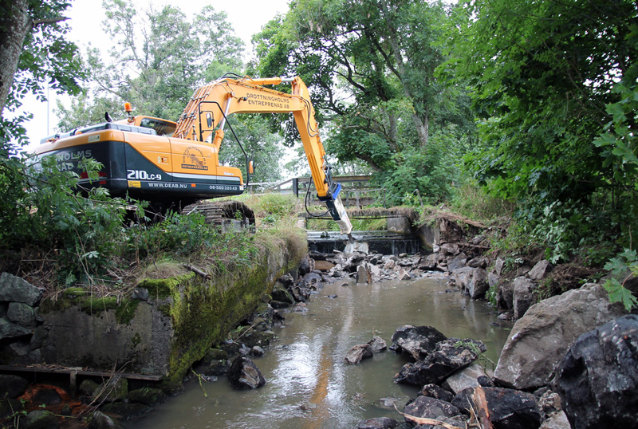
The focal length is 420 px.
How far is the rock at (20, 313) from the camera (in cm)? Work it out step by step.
Endpoints: (6, 314), (34, 314)
Physical size ≈ 24.3 cm
Apparent size = 34 − 6 = 28 px
Distance = focal length × physical size / apparent size = 420 × 24.3 / 28 = 364.5 cm
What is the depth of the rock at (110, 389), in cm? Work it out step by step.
Endpoints: (92, 393), (128, 393)
Physical size ≈ 29.4 cm
Apparent size = 128 − 92 = 36 px
Distance = focal length × physical size / apparent size = 420 × 29.4 / 36 = 343.0 cm
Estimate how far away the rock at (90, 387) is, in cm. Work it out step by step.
Endpoints: (92, 380), (82, 394)
Physical size ≈ 14.4 cm
Apparent size = √((92 − 82)² + (394 − 380)²) = 17 px
Distance = focal length × physical size / apparent size = 420 × 14.4 / 17 = 355.8 cm
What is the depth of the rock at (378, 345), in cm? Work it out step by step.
Endpoints: (374, 336), (382, 351)
Physical size ≈ 20.4 cm
Apparent size = √((382 − 374)² + (351 − 336)²) = 17 px
Distance = focal length × physical size / apparent size = 420 × 20.4 / 17 = 504.0 cm
